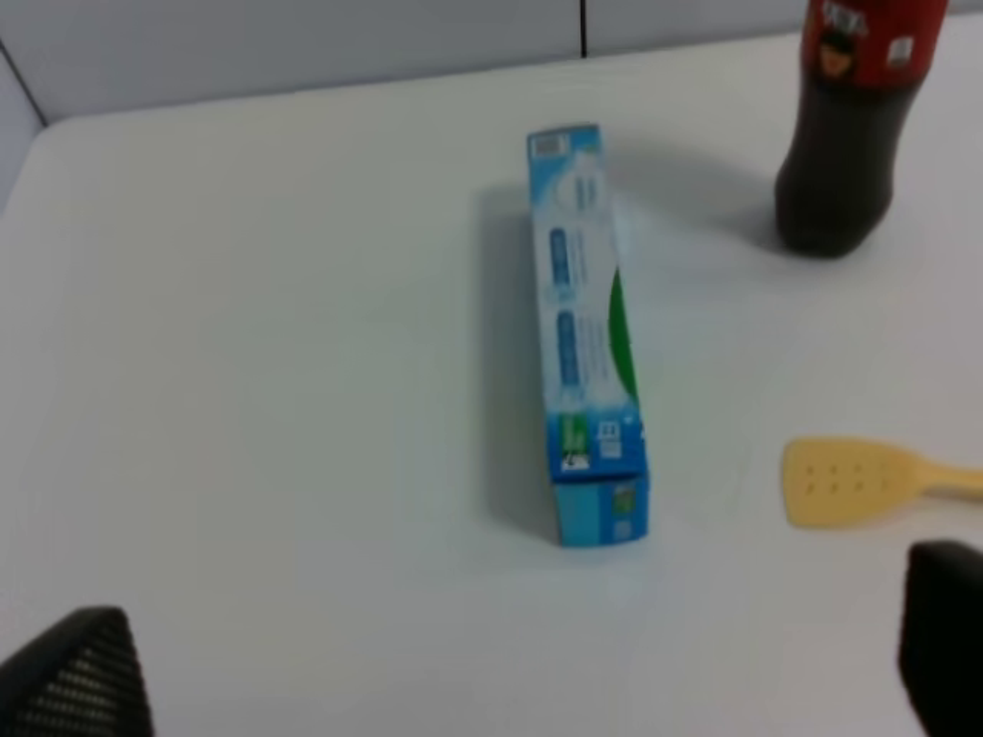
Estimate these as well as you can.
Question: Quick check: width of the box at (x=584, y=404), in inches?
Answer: 1.7 inches

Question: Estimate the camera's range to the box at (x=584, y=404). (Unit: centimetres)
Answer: 41.9 centimetres

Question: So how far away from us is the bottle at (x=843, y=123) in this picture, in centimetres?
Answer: 47.4 centimetres

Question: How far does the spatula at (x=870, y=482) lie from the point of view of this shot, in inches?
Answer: 17.8 inches

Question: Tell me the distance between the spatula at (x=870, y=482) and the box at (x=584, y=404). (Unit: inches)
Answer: 5.8 inches

